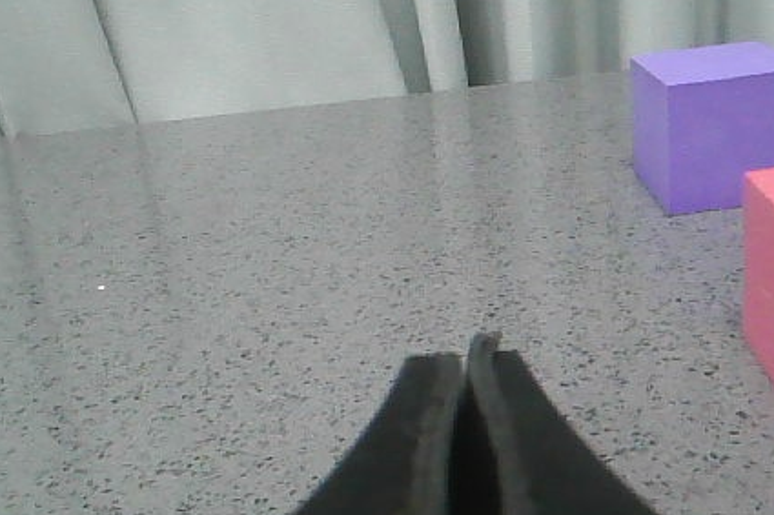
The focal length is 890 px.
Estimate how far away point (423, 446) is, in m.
0.09
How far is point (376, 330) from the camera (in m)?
0.32
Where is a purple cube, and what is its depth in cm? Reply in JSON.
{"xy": [720, 110], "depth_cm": 37.4}
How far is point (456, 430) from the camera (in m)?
0.10
